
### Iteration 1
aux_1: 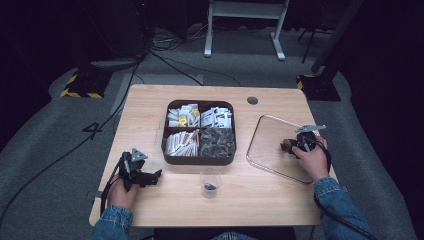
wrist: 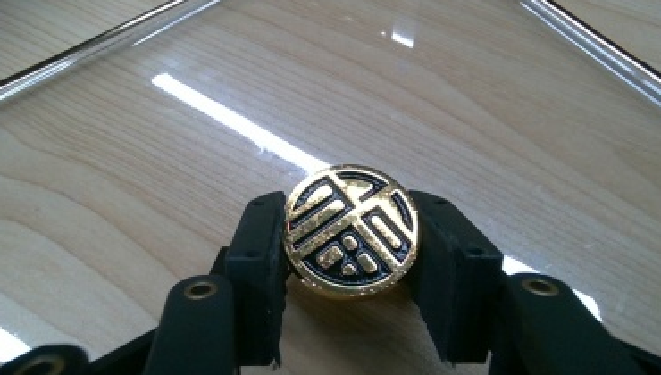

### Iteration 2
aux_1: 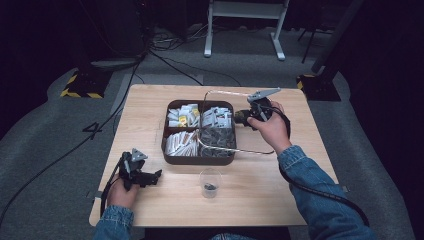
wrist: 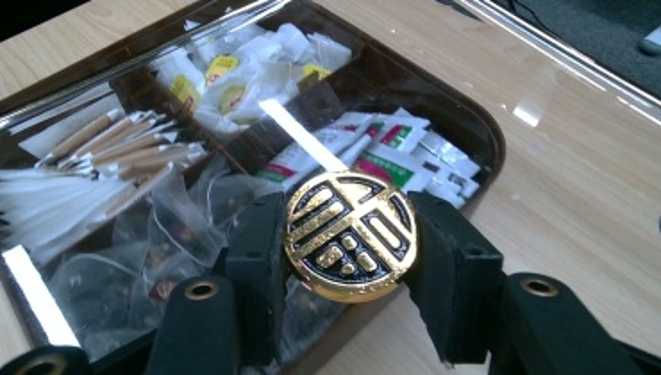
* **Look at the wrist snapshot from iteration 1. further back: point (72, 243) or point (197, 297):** Point (72, 243).
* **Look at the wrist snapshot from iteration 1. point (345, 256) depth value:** 3.2in.
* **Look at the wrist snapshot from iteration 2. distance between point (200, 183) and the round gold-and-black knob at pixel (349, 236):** 6.1in.
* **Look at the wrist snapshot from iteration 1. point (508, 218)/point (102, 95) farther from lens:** Point (102, 95).
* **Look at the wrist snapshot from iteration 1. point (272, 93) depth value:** 5.7in.
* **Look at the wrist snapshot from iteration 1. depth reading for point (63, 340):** 4.2in.
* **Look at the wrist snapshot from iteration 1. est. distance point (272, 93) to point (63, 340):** 4.1in.
